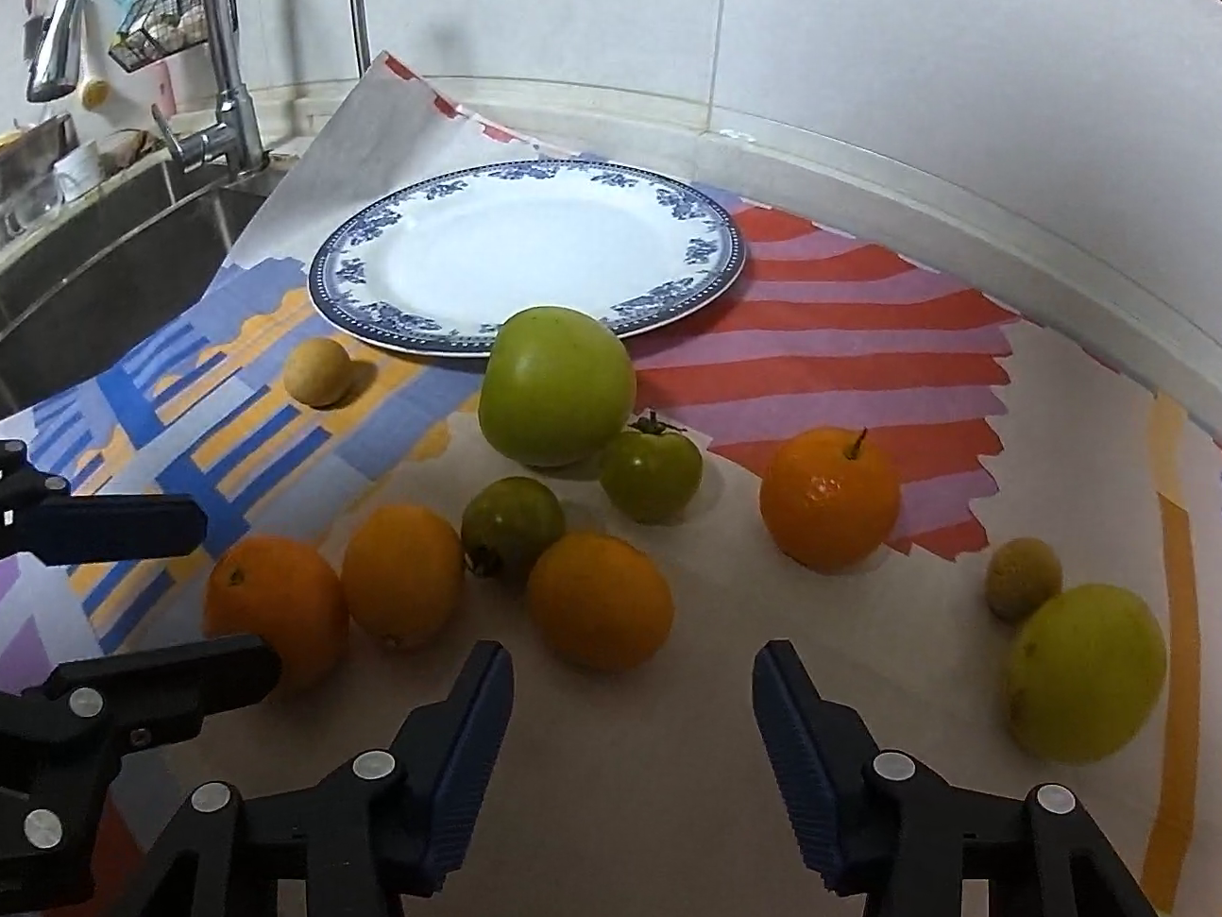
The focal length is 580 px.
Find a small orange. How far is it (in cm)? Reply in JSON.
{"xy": [831, 492], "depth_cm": 14.7}
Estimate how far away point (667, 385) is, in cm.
21.4
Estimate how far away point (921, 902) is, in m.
0.048
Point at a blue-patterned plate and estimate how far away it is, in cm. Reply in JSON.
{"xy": [437, 263], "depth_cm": 26.4}
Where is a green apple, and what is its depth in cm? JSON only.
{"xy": [558, 386], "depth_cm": 15.5}
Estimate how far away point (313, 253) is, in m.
0.285
